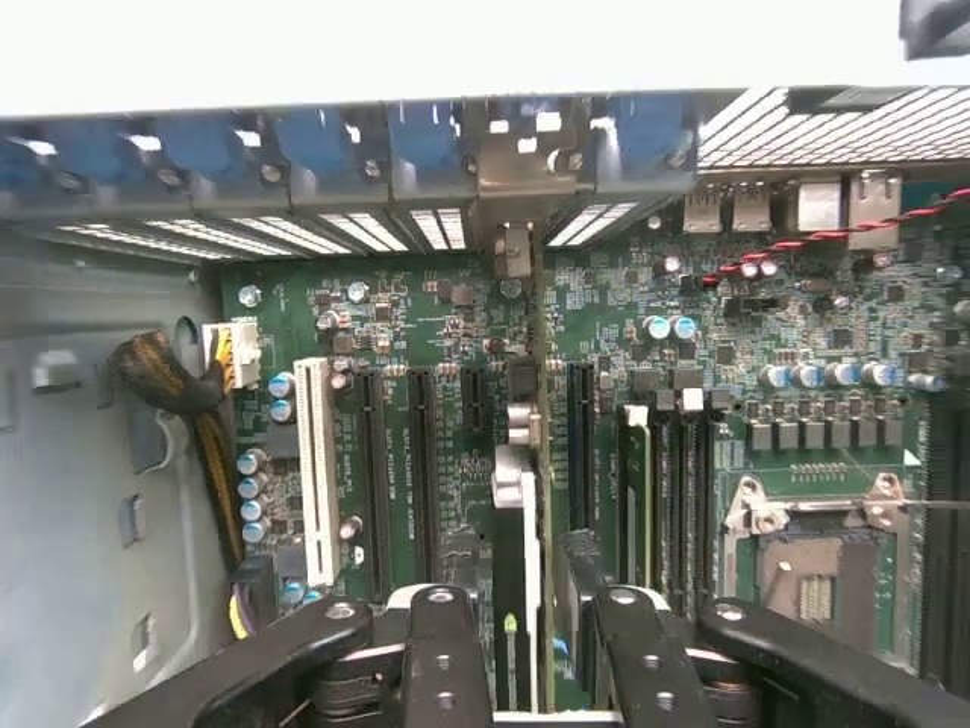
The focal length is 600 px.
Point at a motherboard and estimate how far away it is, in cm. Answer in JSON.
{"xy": [732, 417], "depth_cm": 23.5}
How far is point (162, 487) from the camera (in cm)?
19.6
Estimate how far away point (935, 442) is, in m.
0.235
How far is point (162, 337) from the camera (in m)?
0.170
